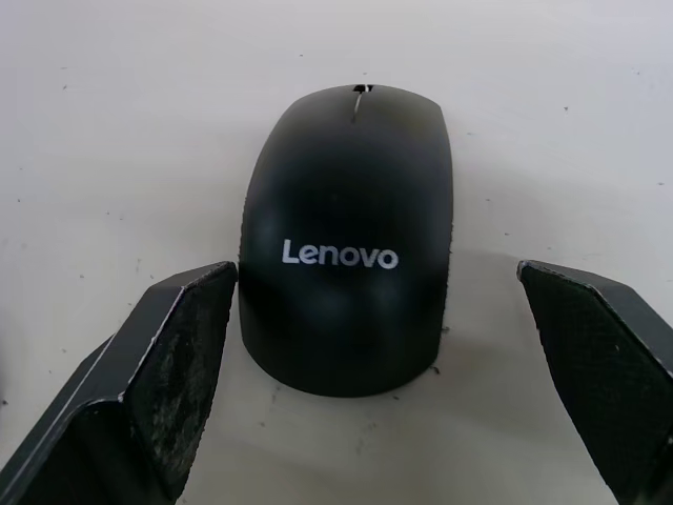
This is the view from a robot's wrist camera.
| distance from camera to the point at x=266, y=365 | 10.2 centimeters |
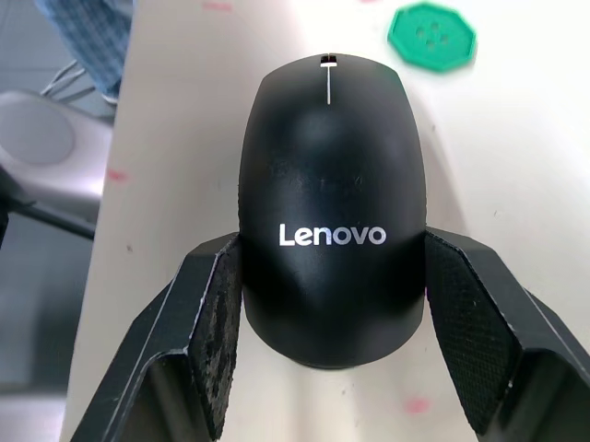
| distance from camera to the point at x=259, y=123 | 10.4 centimeters |
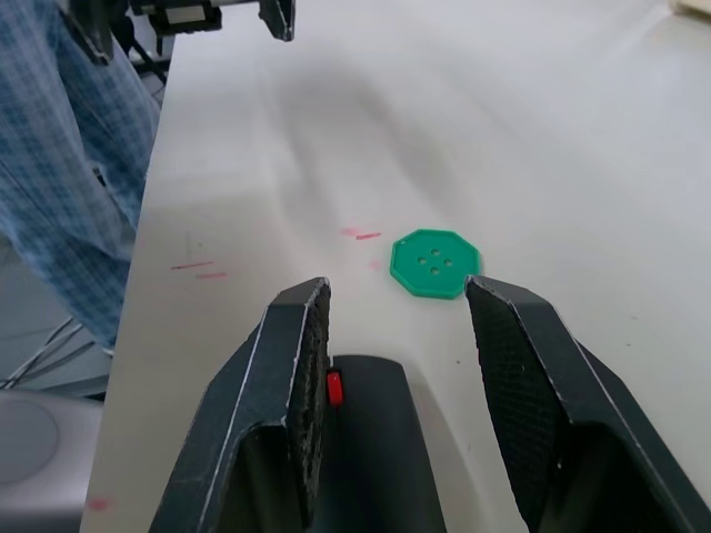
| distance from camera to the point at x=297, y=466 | 6.1 centimeters |
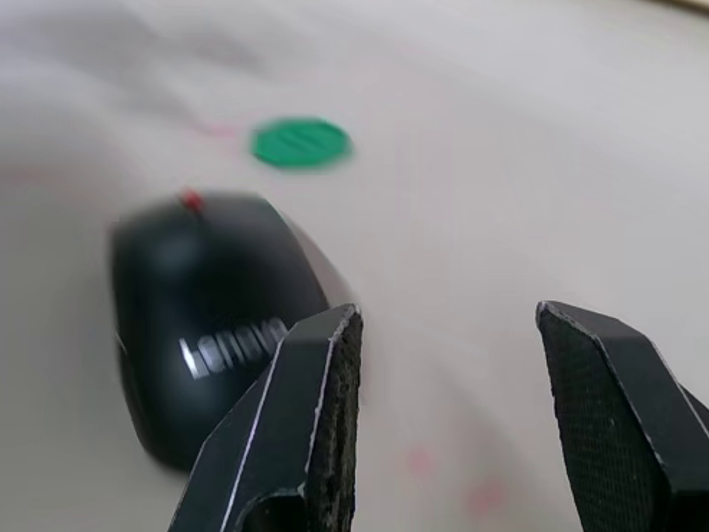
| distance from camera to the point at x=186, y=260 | 17.0 centimeters |
